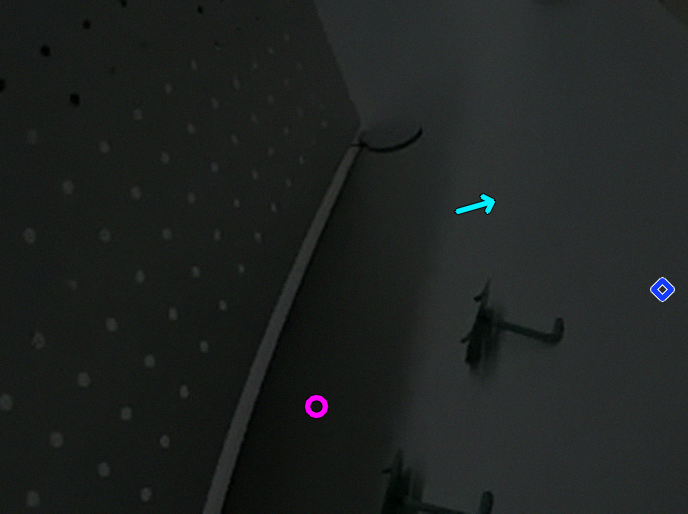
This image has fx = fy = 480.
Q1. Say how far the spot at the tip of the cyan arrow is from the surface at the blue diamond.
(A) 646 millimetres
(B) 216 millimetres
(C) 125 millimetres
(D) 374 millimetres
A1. C

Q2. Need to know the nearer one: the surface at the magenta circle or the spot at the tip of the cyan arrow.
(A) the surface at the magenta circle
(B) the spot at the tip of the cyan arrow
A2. A

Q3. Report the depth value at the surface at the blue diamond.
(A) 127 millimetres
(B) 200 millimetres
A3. B

